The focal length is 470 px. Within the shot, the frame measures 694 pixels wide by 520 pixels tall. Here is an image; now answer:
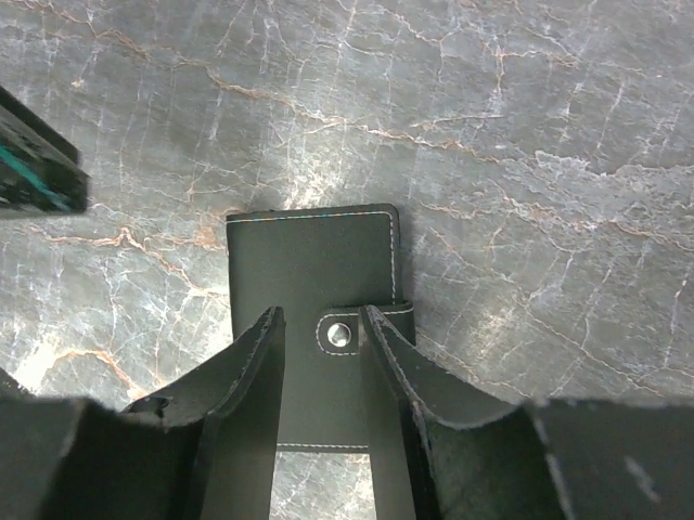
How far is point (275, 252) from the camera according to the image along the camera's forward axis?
0.207m

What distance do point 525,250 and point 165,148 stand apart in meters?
0.171

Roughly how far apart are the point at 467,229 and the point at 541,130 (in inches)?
1.90

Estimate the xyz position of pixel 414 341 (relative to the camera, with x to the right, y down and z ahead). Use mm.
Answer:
(28, 35, 200)

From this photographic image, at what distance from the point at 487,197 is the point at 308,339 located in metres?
0.097

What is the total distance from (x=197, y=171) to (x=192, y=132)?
19 mm

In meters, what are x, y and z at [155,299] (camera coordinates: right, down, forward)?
(-0.096, 0.020, 0.231)

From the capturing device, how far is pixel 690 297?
18.5 centimetres

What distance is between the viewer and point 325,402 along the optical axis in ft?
0.669

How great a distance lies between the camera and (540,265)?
0.194m

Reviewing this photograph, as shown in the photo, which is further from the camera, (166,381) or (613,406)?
(166,381)

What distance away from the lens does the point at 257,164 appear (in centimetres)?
21.5

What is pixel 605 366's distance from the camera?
0.631 ft

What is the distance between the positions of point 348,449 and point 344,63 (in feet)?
0.551

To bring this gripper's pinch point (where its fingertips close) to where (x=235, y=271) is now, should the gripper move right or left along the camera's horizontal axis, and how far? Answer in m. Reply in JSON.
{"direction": "left", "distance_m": 0.043}

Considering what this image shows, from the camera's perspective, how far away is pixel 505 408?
0.072m

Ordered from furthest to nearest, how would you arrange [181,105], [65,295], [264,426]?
[65,295] > [181,105] > [264,426]

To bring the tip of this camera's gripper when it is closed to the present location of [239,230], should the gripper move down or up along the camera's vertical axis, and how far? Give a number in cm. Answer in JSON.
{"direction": "up", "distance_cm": 3.1}

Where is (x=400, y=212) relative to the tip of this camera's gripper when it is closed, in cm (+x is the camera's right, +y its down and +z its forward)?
(3.1, -3.8, 5.5)

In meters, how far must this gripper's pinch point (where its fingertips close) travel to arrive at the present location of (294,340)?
0.060

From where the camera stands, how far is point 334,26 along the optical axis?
0.203 meters

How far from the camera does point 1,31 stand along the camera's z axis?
23.7 centimetres

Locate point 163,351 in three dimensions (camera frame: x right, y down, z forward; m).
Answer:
(-0.093, 0.046, 0.232)

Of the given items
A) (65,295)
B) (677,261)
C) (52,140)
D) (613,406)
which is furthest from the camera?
(65,295)

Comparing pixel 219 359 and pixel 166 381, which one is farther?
pixel 166 381

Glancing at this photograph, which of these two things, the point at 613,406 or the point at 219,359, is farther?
the point at 219,359

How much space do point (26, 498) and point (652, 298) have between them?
8.32 inches
